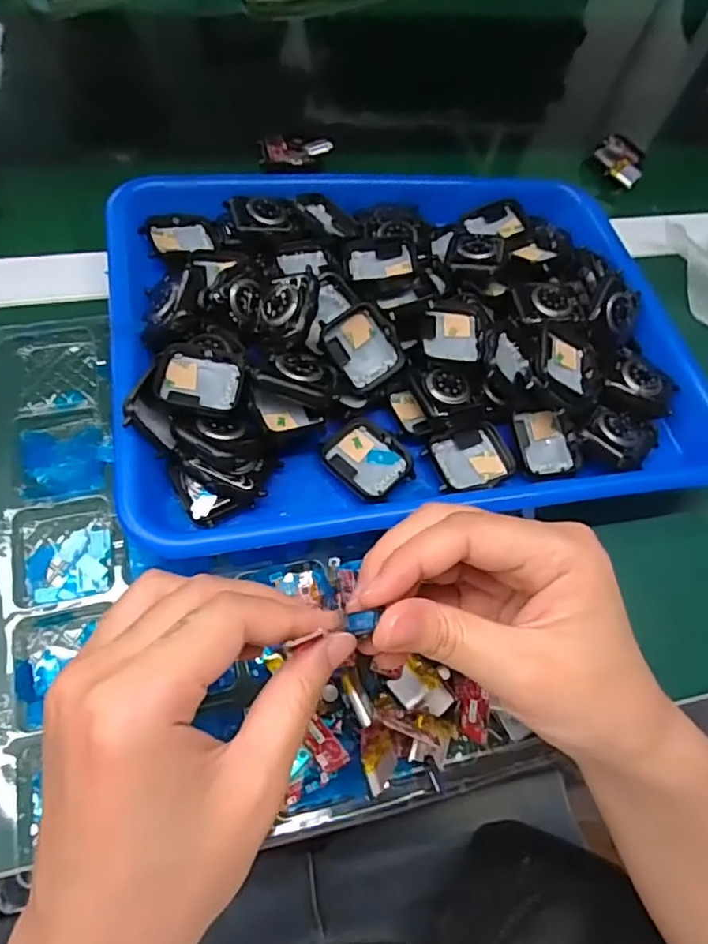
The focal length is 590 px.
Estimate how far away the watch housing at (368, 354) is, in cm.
32.4
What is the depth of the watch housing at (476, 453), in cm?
31.8
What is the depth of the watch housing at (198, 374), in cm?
29.5
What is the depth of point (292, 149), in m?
0.433
